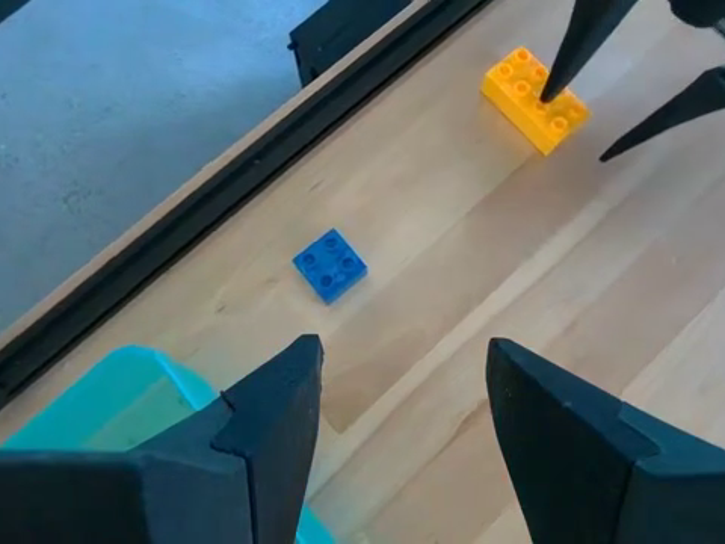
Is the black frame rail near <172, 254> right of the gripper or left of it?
left

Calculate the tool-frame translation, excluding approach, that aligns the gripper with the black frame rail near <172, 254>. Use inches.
5.1 in to the left; 1.4 in down

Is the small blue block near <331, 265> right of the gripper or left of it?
left

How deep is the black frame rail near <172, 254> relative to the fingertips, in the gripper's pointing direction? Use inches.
7.8 in

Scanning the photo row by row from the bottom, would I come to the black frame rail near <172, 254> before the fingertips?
no

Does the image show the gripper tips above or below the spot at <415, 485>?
above

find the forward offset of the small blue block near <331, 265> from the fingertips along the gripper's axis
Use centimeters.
17.9 cm

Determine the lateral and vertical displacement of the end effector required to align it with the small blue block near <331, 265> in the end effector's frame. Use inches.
1.1 in to the left; 1.5 in down

